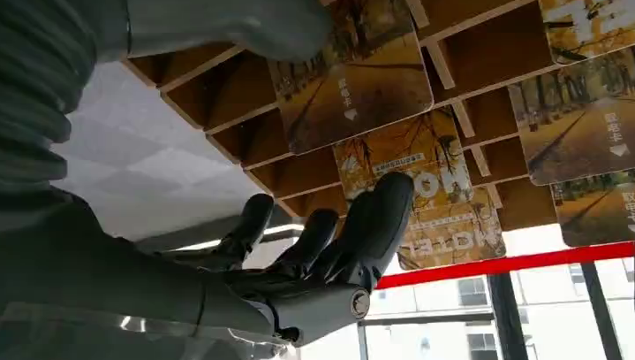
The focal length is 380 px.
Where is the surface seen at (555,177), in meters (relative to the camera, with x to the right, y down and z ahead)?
(0.082, -0.001, 0.133)

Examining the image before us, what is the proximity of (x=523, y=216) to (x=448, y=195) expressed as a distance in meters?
0.053

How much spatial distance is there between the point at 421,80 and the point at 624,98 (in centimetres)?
6.6

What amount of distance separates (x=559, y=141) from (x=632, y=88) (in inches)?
0.98

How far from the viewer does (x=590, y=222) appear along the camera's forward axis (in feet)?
0.523

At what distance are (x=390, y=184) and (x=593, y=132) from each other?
2.67 inches

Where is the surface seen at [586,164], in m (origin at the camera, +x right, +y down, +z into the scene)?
(0.090, -0.005, 0.128)

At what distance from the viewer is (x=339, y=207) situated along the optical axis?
0.647 feet

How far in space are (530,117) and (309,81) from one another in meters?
0.078

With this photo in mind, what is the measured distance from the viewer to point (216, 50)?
12.9 centimetres

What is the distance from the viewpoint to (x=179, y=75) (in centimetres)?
13.6

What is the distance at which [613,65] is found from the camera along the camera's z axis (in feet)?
0.404

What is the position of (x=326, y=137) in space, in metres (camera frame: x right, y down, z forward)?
(0.003, -0.015, 0.134)

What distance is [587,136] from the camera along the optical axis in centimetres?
12.7

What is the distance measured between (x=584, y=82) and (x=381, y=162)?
7.4cm

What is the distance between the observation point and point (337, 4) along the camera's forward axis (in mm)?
125

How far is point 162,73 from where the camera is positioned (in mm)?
140

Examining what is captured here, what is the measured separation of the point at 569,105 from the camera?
0.129 m
